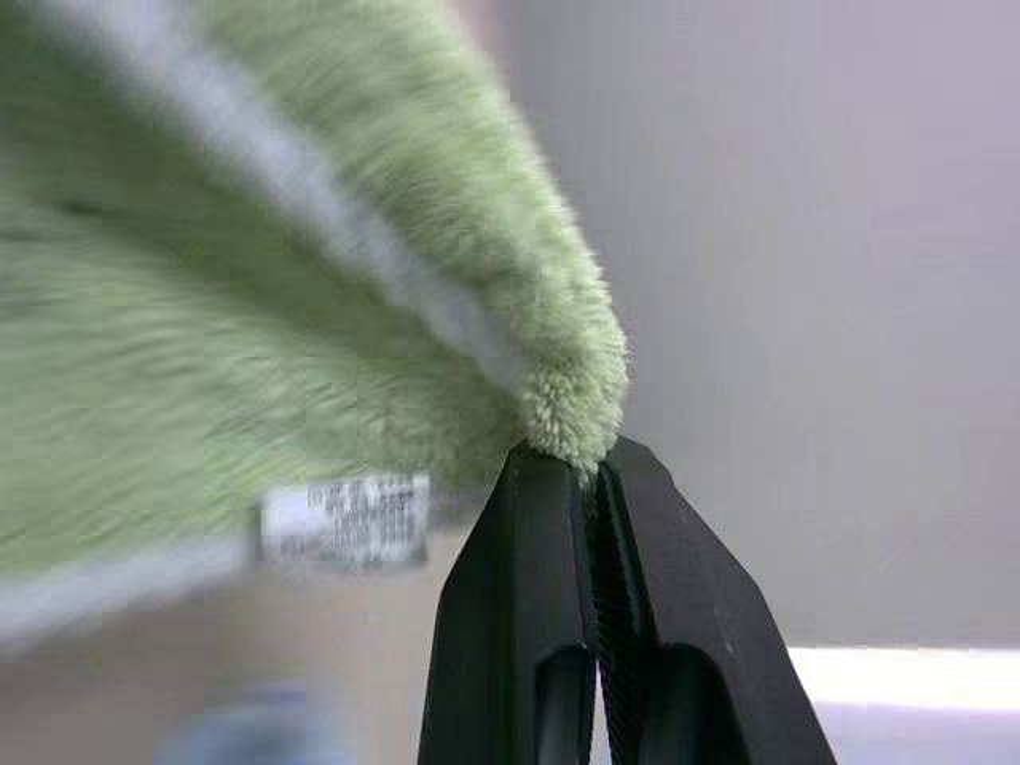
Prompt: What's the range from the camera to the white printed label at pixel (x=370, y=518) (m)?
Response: 0.092 m

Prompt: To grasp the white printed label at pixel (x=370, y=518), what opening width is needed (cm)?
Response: 1.2 cm

